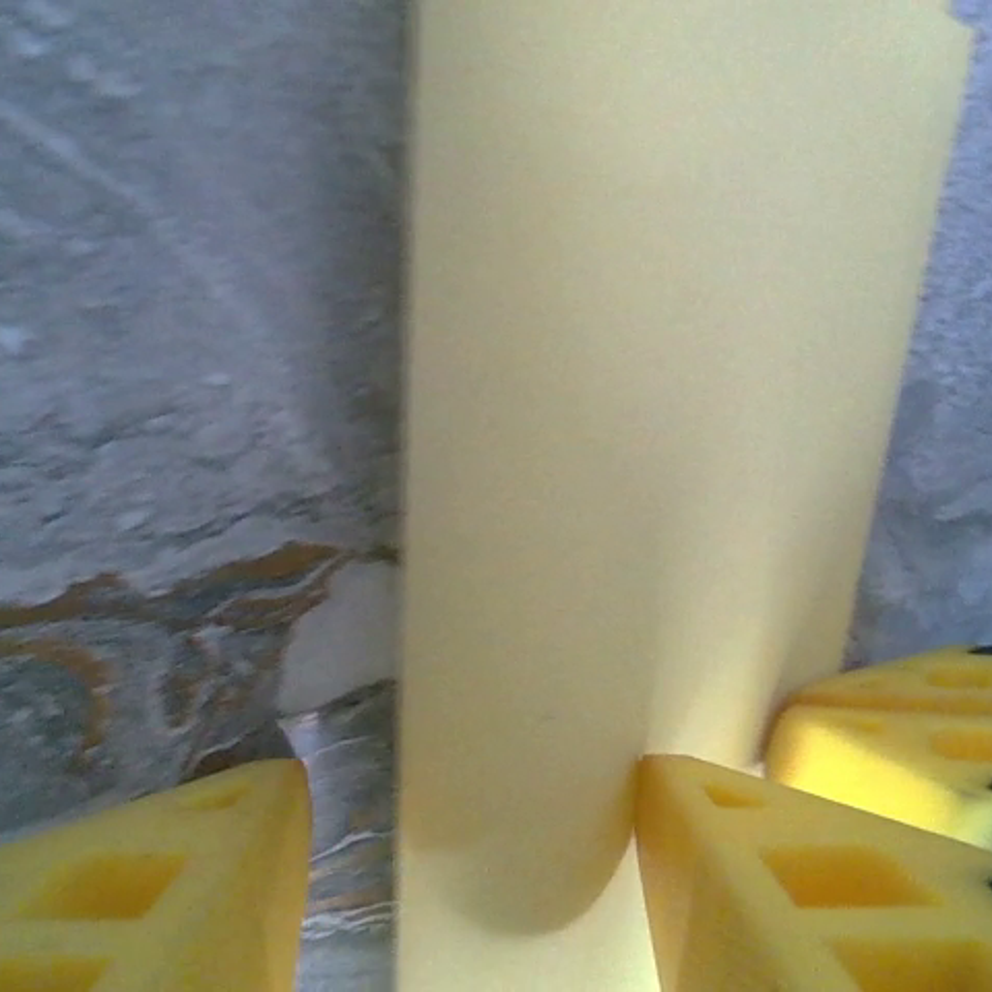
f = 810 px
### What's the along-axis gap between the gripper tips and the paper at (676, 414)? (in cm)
The approach depth from the fingertips to the paper at (676, 414) is about 2.7 cm.

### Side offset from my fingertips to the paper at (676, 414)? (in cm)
I need to move sideways to line up with the paper at (676, 414), and the move is 2.6 cm to the right.

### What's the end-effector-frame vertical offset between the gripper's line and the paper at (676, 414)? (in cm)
According to the wrist camera, the paper at (676, 414) sits relative to the claw's center line at 3.7 cm up.

